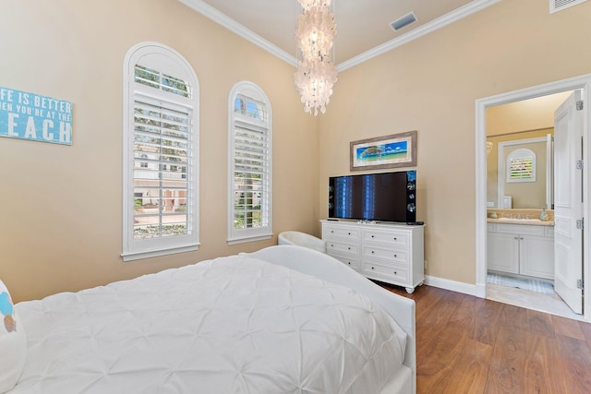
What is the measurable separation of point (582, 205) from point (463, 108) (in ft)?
4.93

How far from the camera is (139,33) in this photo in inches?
93.4

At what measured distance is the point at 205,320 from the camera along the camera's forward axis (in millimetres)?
1031

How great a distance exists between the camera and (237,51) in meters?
3.20

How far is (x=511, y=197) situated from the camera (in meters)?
3.99

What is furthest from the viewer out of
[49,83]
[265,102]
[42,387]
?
[265,102]

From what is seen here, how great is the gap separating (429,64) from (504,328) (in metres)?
3.11

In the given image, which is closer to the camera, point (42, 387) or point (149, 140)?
point (42, 387)

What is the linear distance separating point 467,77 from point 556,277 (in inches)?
104

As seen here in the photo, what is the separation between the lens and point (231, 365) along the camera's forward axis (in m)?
0.77

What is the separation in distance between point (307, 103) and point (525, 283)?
3789 mm

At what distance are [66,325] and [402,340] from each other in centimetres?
149

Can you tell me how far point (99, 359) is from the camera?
0.79 m

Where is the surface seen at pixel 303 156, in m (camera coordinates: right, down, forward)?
(0.13, -0.68, 4.13)

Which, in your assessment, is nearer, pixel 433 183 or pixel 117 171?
pixel 117 171

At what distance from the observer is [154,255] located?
8.09 feet

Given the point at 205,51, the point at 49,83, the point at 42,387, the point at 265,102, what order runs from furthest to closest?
the point at 265,102 → the point at 205,51 → the point at 49,83 → the point at 42,387

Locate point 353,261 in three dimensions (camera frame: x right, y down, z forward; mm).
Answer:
(814, 911, 3465)

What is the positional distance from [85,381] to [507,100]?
3893 mm

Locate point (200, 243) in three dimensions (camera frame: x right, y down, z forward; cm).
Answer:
(-108, 53, 281)

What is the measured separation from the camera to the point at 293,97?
3.95 metres

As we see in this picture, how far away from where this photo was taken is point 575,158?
243 cm

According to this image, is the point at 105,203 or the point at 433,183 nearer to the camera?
the point at 105,203
